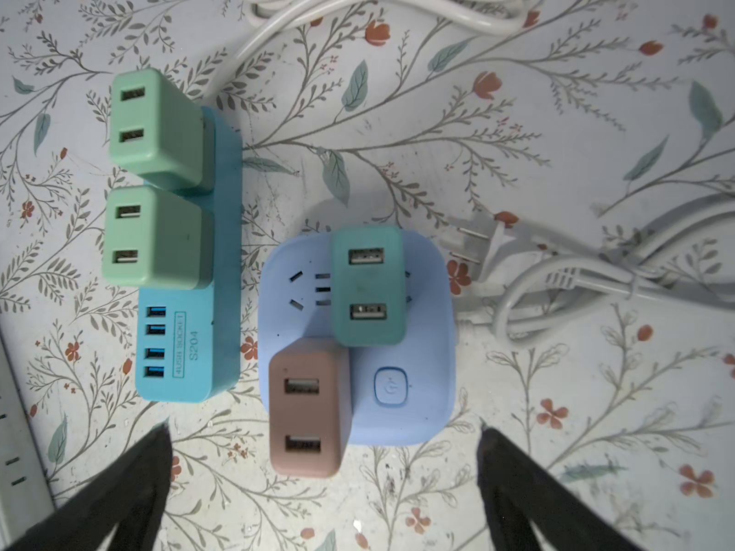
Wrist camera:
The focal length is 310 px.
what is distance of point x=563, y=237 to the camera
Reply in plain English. Point x=563, y=237 is at a depth of 7.0 in.
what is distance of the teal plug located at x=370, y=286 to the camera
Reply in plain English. The teal plug located at x=370, y=286 is at a depth of 4.3 in.
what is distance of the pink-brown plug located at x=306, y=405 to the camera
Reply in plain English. The pink-brown plug located at x=306, y=405 is at a depth of 4.2 in.
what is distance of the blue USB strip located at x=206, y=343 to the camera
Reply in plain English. The blue USB strip located at x=206, y=343 is at a depth of 6.2 in.
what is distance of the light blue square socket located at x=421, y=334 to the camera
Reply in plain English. The light blue square socket located at x=421, y=334 is at a depth of 5.9 in.
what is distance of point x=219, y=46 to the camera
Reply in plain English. Point x=219, y=46 is at a depth of 8.0 in.
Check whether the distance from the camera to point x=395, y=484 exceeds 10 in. nope
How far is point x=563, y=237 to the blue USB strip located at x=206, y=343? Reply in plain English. The 3D distance between point x=563, y=237 and the blue USB strip located at x=206, y=343 comes to 7.8 in.
